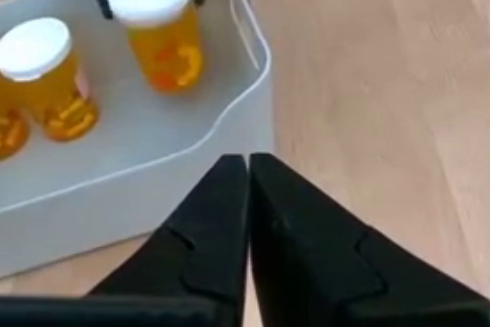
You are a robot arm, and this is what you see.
<question>Right or left: which way would the orange pill bottle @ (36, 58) need to move to be horizontally centred in the frame?</question>
<answer>right</answer>
<question>Does the width of the orange pill bottle exceed 0.02 m?</question>
<answer>yep</answer>
